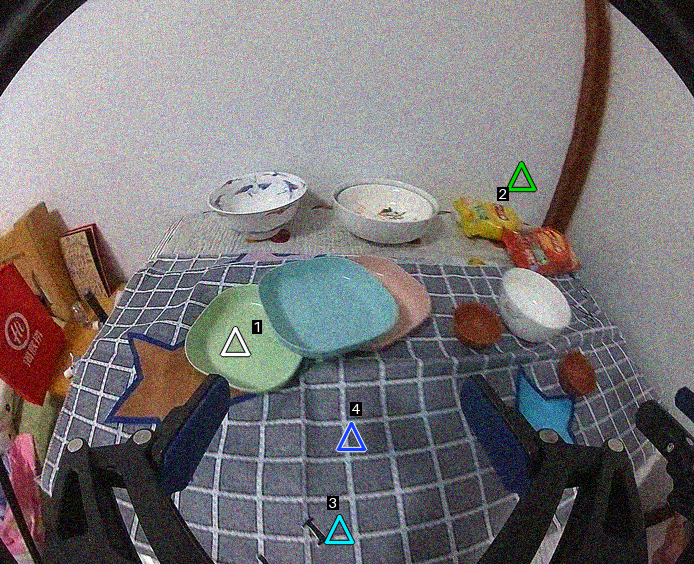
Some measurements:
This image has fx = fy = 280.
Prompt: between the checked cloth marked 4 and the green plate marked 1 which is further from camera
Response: green plate

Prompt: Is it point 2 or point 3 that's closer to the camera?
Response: point 3

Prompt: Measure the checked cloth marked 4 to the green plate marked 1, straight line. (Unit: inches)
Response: 6.9

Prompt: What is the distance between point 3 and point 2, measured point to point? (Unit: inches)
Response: 30.9

